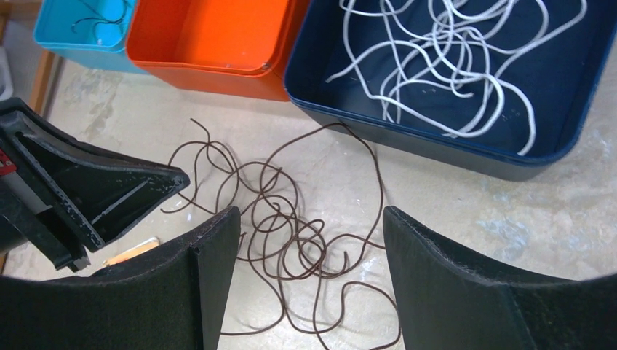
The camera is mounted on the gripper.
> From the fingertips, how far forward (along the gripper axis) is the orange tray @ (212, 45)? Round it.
Around 25 cm
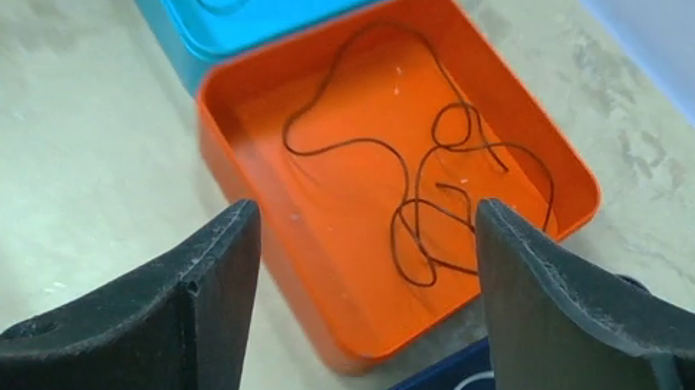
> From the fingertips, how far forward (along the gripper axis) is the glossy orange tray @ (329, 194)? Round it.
Around 14 cm
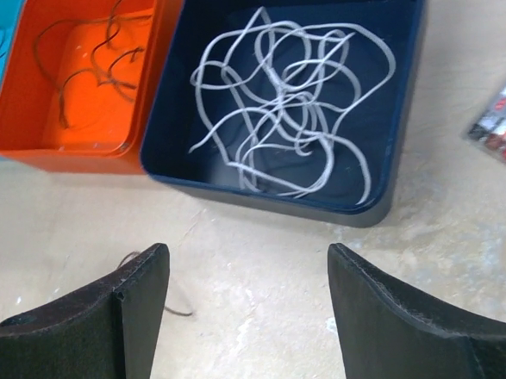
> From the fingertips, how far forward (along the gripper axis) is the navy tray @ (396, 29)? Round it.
Around 21 cm
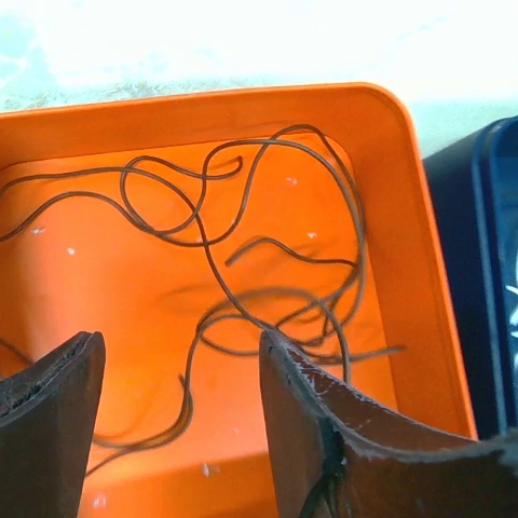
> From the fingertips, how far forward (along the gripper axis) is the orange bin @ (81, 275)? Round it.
Around 6 cm
